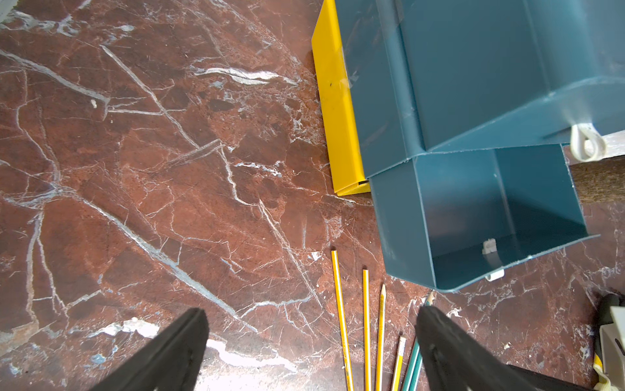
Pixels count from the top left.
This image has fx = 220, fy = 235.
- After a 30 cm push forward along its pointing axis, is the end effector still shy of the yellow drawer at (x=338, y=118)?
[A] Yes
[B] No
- B
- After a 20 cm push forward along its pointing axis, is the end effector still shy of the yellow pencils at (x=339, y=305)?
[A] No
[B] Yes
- A
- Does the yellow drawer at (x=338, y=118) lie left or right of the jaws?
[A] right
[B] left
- A
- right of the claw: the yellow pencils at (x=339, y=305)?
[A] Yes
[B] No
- A
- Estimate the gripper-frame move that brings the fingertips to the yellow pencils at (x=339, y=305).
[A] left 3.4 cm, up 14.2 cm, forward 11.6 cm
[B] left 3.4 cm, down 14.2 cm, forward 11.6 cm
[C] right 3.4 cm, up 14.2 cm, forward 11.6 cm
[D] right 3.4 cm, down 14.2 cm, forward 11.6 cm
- D
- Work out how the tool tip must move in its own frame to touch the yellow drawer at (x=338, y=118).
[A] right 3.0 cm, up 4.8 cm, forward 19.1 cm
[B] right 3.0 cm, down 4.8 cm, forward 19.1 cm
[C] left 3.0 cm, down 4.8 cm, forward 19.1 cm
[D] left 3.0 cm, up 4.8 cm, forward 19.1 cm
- A
